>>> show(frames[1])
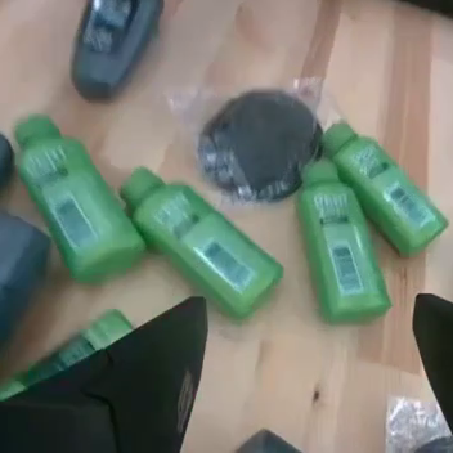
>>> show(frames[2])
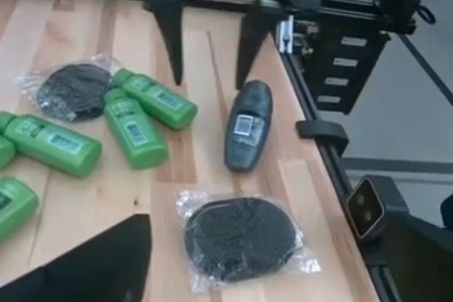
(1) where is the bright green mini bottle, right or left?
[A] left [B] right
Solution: A
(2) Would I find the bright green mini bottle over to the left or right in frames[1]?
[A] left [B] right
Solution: B
